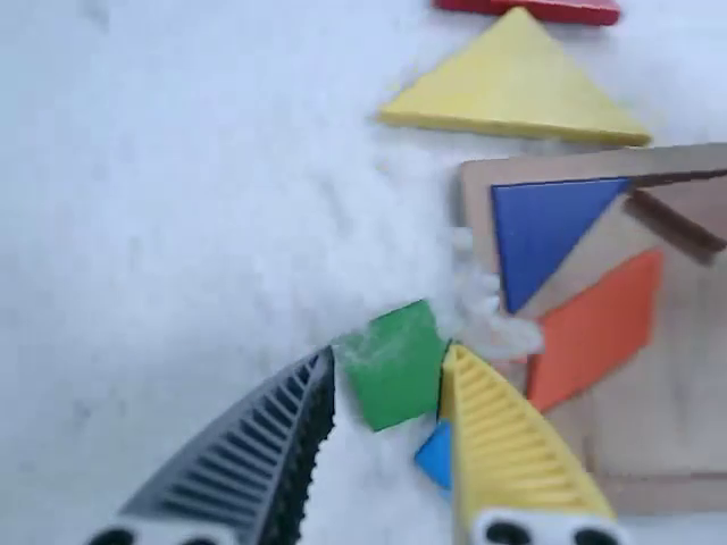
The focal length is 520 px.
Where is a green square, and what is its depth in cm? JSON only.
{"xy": [394, 363], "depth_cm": 16.9}
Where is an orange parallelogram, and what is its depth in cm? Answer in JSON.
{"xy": [593, 329], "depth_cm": 17.2}
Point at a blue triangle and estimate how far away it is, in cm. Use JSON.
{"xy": [544, 227], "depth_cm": 17.3}
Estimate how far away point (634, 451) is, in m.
0.173
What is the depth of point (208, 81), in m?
0.187
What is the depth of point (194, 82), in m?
0.187
